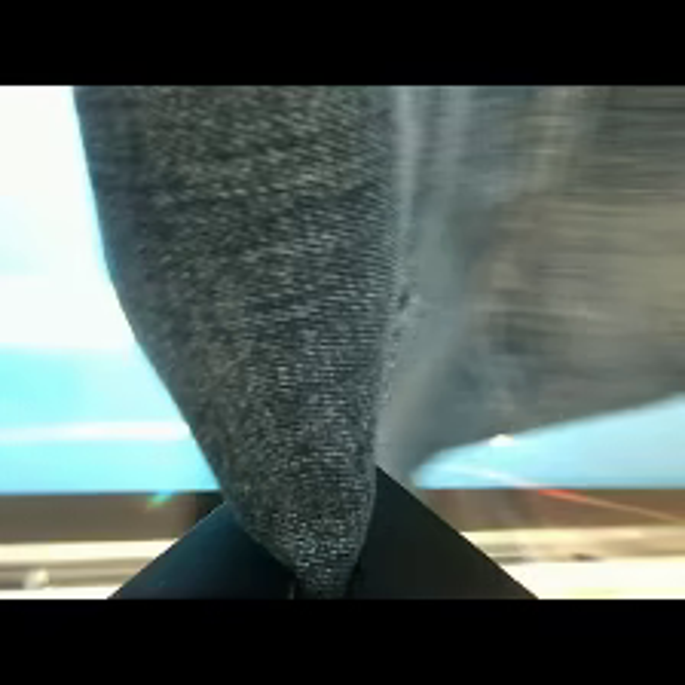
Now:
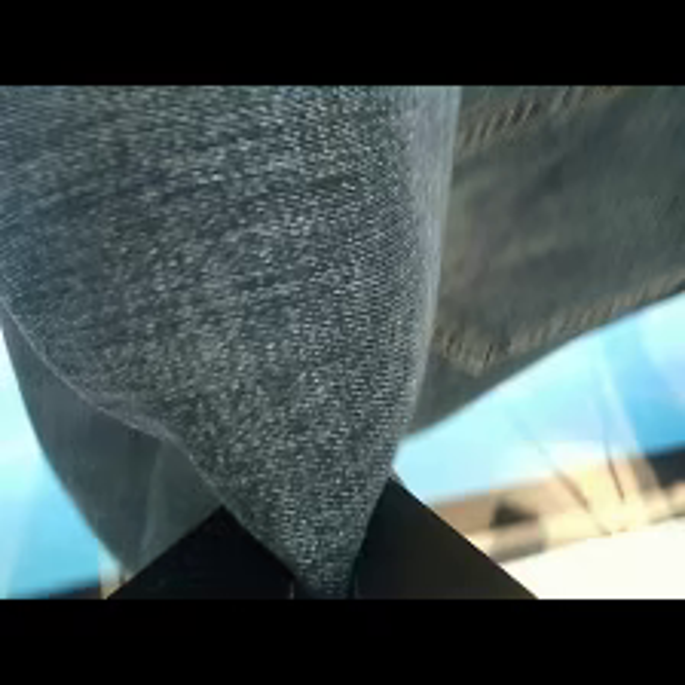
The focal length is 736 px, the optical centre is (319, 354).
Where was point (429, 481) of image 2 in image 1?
out of view
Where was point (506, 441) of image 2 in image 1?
out of view
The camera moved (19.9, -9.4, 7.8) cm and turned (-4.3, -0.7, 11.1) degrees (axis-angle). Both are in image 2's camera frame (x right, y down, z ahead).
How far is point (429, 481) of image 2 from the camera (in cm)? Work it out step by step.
Match in image 1: out of view, so can't triangulate
Estimated depth ≈ 40.2 cm
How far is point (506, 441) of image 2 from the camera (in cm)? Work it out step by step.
Match in image 1: out of view, so can't triangulate
Estimated depth ≈ 40.3 cm
